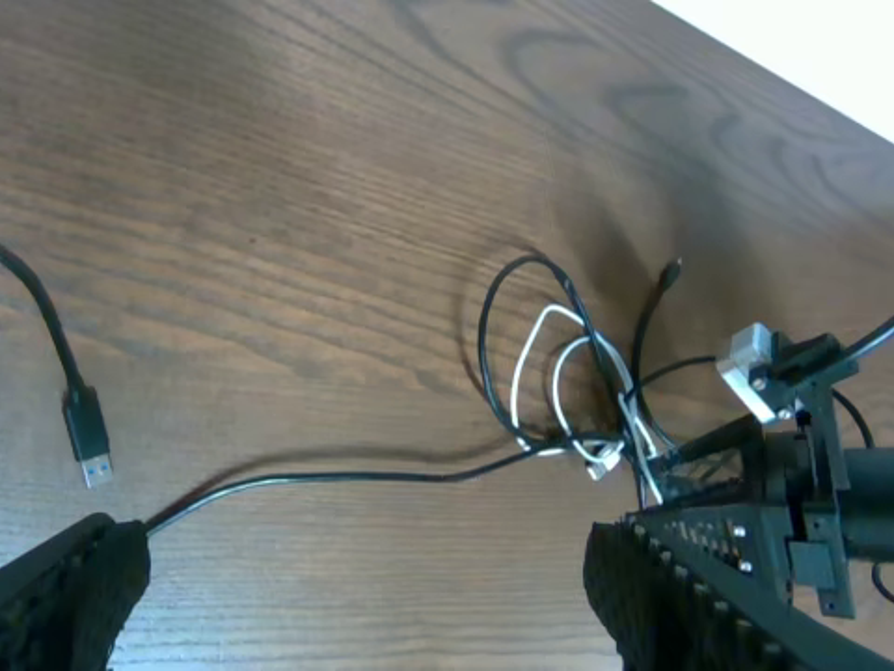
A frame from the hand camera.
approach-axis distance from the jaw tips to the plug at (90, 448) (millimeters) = 160
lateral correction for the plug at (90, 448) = left
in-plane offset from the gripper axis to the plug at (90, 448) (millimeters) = left: 130 and down: 99
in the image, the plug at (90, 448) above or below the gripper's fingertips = above
